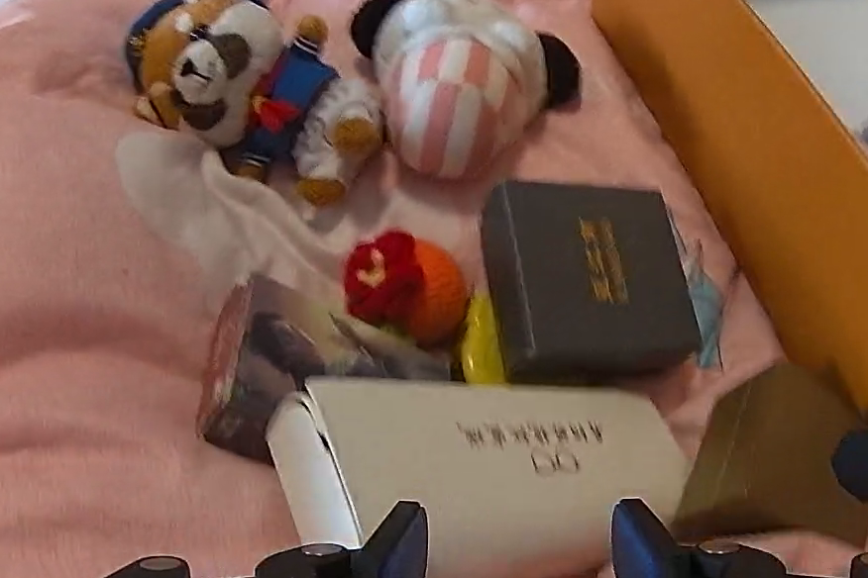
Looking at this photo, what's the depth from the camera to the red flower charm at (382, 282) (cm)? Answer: 26.6 centimetres
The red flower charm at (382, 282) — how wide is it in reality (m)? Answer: 0.030 metres
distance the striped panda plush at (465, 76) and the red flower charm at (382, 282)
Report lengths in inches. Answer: 3.5 inches
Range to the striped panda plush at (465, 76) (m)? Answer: 0.281 metres
